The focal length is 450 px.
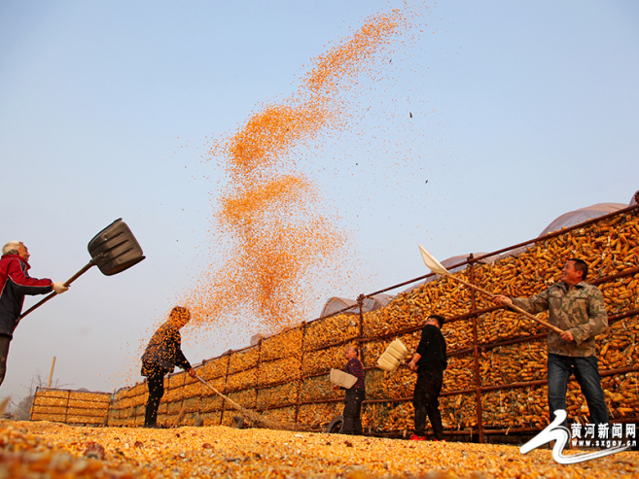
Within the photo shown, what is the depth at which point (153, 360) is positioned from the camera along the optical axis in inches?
331

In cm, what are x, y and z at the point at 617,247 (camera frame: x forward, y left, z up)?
(512, -343, -9)

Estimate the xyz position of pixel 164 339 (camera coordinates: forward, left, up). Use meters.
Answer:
(8.59, 2.89, -1.88)

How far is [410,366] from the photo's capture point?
6.20 metres

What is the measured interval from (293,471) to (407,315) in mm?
5641

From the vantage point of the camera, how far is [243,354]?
520 inches

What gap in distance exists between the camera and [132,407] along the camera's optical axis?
21.5 m

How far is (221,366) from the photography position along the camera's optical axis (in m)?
14.4

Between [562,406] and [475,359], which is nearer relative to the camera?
[562,406]

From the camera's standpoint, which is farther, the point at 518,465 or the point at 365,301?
the point at 365,301

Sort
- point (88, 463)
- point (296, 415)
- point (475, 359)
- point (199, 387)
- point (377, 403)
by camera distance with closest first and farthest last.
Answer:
point (88, 463) → point (475, 359) → point (377, 403) → point (296, 415) → point (199, 387)

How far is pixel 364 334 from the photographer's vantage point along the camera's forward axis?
880 cm

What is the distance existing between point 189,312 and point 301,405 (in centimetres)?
334

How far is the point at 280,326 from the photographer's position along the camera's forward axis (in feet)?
36.9

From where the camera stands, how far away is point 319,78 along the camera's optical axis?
9.19 m

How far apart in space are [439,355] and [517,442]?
1437 mm

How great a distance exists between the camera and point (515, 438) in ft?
19.1

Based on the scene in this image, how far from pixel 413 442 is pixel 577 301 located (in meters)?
2.27

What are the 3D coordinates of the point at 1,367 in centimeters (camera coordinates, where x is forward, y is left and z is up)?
(530, 363, -147)

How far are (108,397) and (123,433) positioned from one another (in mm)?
23766

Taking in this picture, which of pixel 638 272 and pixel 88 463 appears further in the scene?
pixel 638 272

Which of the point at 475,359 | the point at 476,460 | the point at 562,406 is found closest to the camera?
the point at 476,460

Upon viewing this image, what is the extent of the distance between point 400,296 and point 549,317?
10.5 feet
